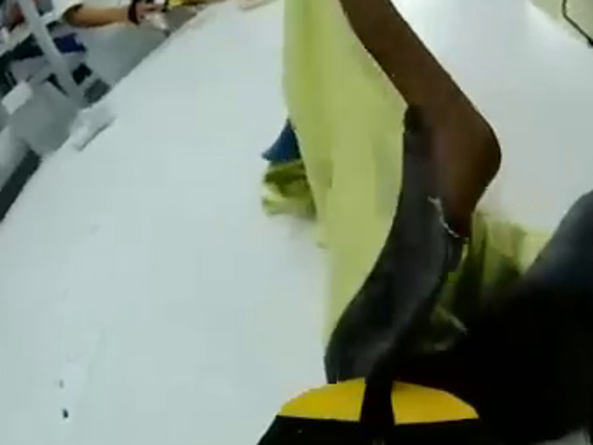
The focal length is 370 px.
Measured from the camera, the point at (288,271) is 27.3 cm away.
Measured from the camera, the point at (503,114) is 30.1 cm away.
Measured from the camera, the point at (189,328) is 27.4 cm away.
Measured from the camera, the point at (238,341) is 24.9 cm away.
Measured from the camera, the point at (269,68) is 58.6 cm away.
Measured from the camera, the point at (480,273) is 19.4 cm away.
